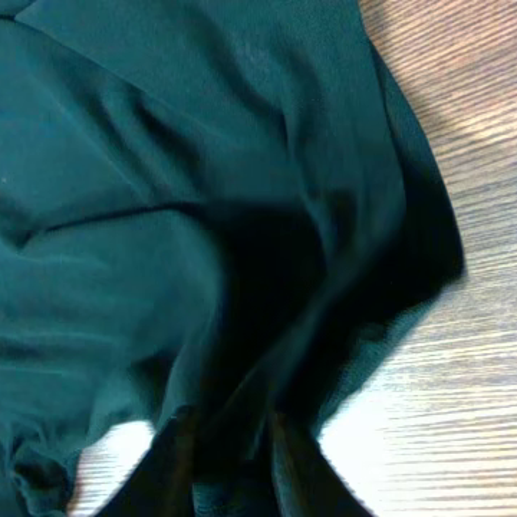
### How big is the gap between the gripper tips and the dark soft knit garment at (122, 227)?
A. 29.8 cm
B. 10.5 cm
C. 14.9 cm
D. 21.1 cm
D. 21.1 cm

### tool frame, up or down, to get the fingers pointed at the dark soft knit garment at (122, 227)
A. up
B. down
B. down

